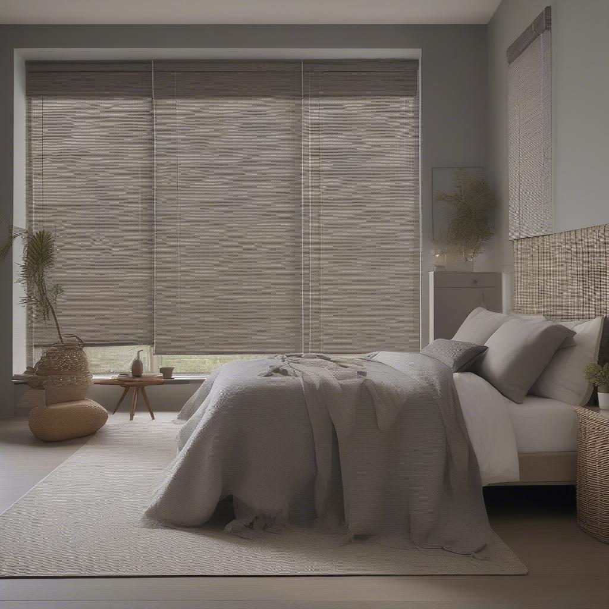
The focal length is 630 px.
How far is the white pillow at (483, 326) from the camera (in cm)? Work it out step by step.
Edges: (451, 339), (508, 315)
Actual size ≈ 38.6 cm
Size in the image = √((508 − 451)² + (339 − 315)²) = 62 px
Distance from the camera = focal length × actual size ÷ size in the image = 630 × 38.6 ÷ 62 = 392.2 cm
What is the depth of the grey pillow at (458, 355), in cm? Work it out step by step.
Edges: (421, 351), (479, 359)
Actual size ≈ 31.4 cm
Size in the image = √((479 − 421)² + (359 − 351)²) = 59 px
Distance from the camera = focal length × actual size ÷ size in the image = 630 × 31.4 ÷ 59 = 335.3 cm
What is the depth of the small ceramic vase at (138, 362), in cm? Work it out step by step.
Edges: (137, 350), (139, 377)
Actual size ≈ 22.5 cm
Size in the image = √((139 − 137)² + (377 − 350)²) = 27 px
Distance from the camera = focal length × actual size ÷ size in the image = 630 × 22.5 ÷ 27 = 525.0 cm
